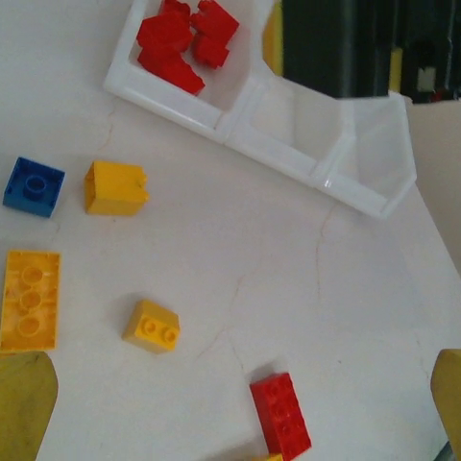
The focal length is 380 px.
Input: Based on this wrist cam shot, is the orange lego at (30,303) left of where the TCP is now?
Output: Yes.
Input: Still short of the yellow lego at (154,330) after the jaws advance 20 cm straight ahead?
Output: No.
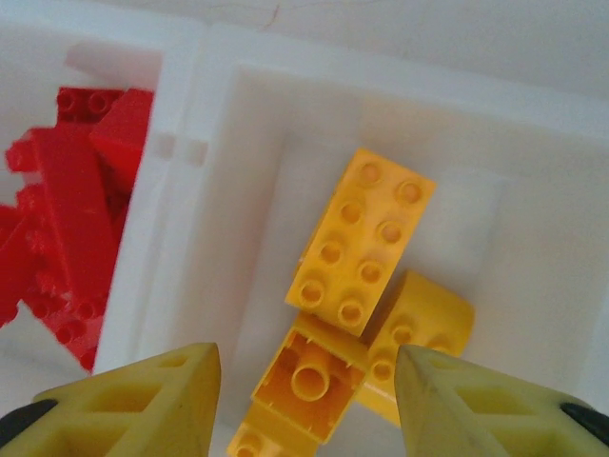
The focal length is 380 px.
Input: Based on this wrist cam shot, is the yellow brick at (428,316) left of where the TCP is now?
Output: No.
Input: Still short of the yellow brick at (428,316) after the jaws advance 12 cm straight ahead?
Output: No.
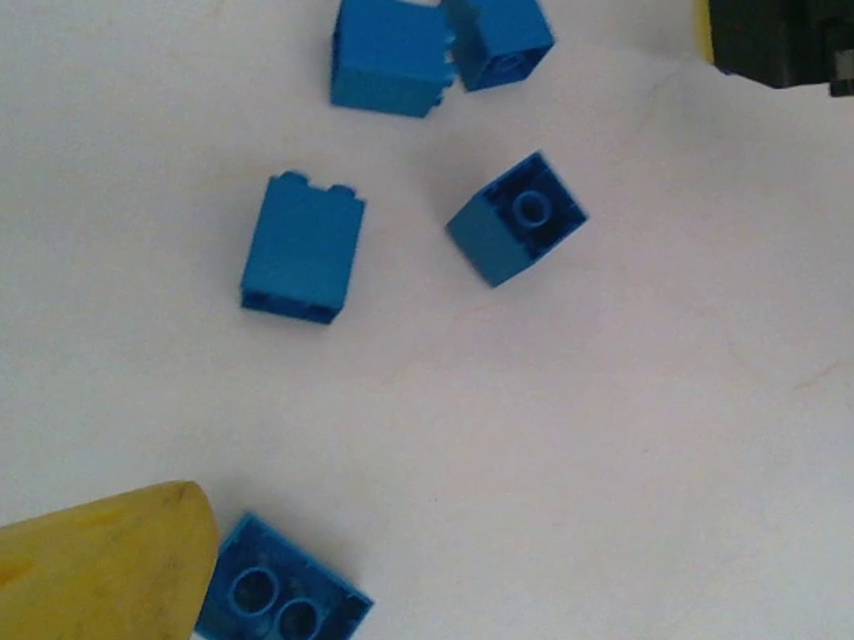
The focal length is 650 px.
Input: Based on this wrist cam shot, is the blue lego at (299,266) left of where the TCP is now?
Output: Yes.
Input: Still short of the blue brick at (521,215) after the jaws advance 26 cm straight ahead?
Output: No.
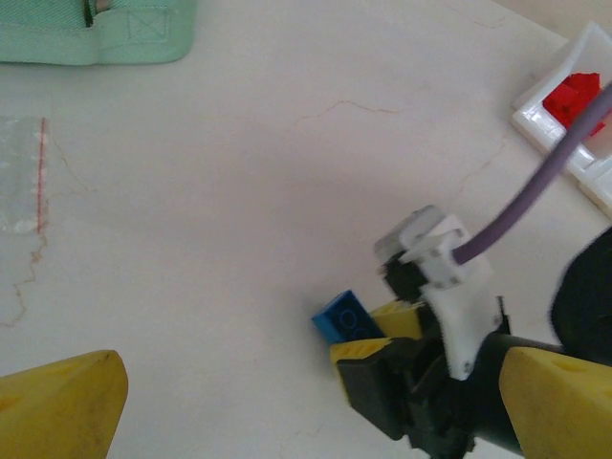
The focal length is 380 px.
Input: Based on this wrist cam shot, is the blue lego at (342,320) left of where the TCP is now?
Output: No.
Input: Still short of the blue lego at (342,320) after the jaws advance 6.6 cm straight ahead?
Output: Yes.
